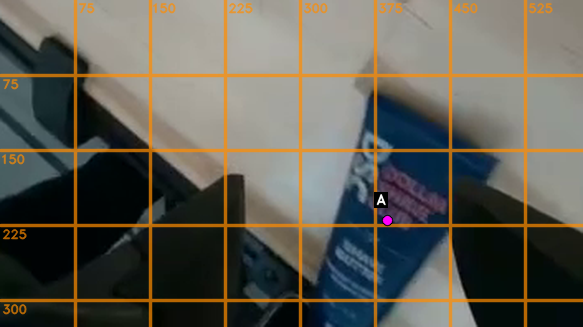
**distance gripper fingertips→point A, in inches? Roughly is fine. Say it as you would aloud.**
three inches

